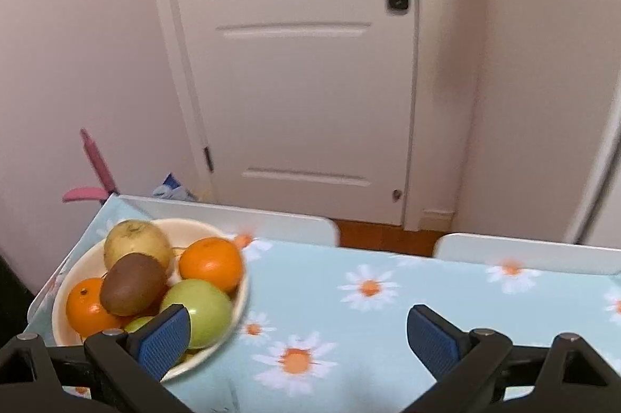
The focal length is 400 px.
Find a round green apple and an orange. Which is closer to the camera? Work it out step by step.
Round green apple: at (206, 303), depth ≈ 28.4 cm
Orange: at (215, 260), depth ≈ 32.8 cm
Depths: 28.4 < 32.8
Closer: round green apple
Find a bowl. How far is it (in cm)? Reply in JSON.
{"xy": [183, 232], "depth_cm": 41.7}
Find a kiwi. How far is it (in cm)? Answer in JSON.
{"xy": [136, 279], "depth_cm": 31.4}
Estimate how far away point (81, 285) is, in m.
0.329
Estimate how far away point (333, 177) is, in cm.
144.0
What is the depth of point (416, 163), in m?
1.306
